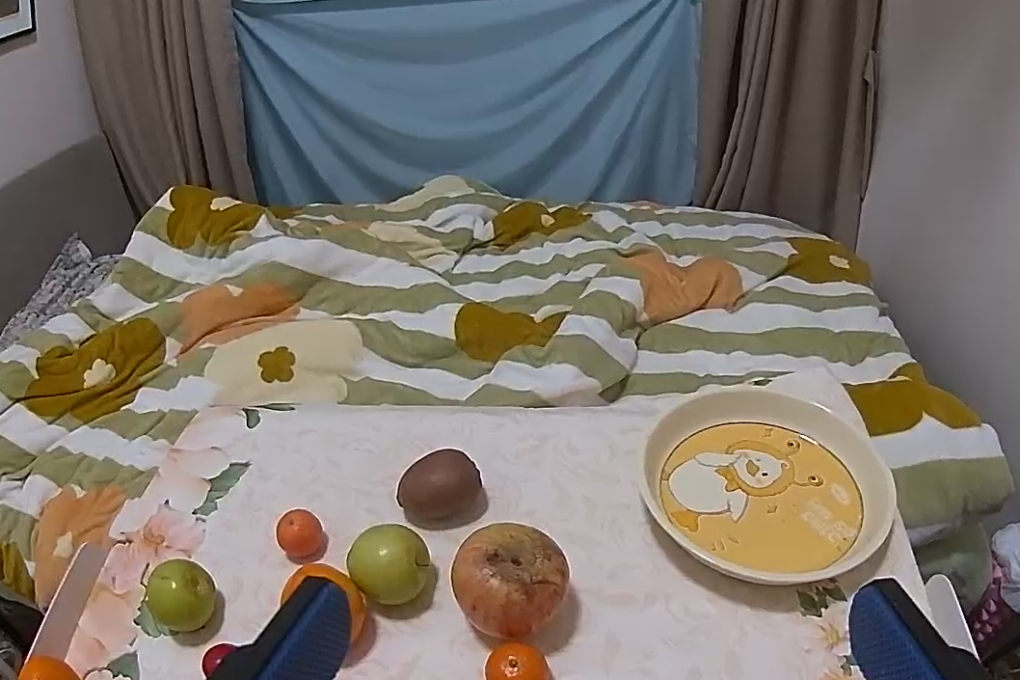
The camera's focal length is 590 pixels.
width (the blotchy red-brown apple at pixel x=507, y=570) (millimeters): 67
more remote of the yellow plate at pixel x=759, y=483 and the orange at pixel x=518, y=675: yellow plate
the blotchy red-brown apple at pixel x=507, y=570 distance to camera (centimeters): 33
